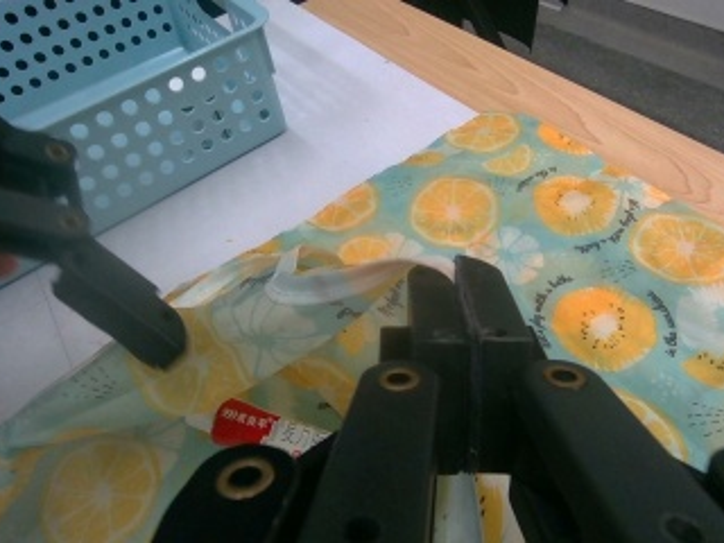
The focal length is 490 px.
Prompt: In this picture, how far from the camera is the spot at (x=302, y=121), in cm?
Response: 37.6

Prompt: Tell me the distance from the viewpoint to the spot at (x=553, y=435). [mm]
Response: 59

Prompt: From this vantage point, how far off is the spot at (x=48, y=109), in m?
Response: 0.444

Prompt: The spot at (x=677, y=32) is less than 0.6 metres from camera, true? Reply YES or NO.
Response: NO.

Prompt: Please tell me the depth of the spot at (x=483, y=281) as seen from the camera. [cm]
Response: 9.9

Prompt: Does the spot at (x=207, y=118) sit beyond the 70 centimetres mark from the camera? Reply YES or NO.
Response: NO.

